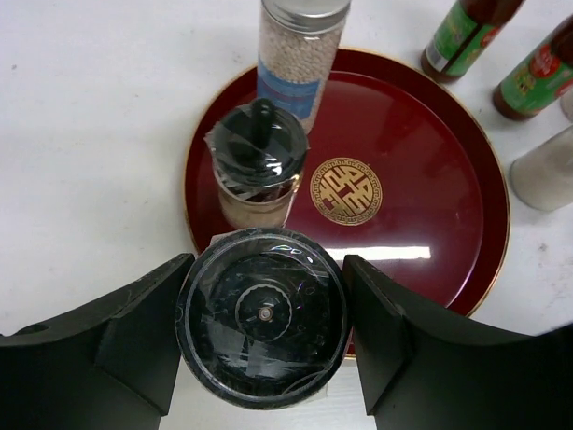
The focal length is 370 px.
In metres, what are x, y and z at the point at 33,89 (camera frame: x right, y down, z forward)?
(-0.246, -0.122, 0.348)

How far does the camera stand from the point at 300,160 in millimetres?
232

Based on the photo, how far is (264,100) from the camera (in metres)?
0.197

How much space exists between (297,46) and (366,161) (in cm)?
15.3

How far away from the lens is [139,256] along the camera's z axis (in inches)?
12.22

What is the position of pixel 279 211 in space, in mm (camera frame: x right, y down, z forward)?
(-5, -3, 277)

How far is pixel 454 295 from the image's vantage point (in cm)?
32.7

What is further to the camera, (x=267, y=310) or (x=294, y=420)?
(x=294, y=420)

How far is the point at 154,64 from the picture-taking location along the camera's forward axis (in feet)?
1.224

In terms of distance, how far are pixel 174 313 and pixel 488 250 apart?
310 millimetres

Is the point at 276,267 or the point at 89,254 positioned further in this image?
the point at 89,254

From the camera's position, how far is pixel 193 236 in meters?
0.296

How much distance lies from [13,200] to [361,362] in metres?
0.334

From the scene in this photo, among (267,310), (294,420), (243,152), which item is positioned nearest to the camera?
(267,310)

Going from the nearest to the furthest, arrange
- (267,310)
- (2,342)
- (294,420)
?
(2,342) → (267,310) → (294,420)

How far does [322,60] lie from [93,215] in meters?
0.232

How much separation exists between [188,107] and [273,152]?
0.570 feet

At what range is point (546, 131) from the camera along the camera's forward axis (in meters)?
0.408

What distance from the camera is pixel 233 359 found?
4.81 inches

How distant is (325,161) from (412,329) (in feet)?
0.966

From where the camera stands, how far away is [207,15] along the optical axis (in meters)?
0.401

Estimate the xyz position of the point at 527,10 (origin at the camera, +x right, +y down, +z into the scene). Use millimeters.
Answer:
(304, -258, 466)
